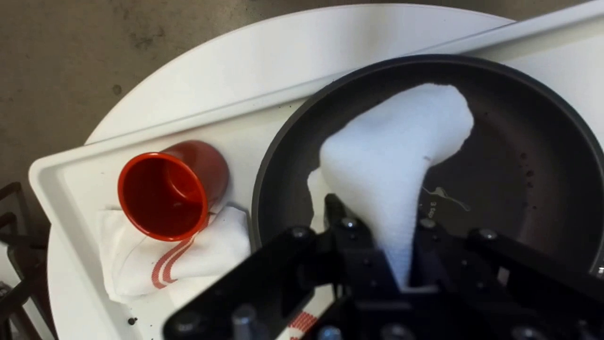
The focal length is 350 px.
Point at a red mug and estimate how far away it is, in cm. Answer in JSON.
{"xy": [172, 181], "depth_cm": 40.6}
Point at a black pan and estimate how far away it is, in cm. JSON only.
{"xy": [516, 185], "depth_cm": 34.7}
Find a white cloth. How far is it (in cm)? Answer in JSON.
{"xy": [145, 262], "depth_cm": 40.0}
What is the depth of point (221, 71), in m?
0.370
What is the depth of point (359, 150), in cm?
13.4
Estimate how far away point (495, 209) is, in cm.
35.9
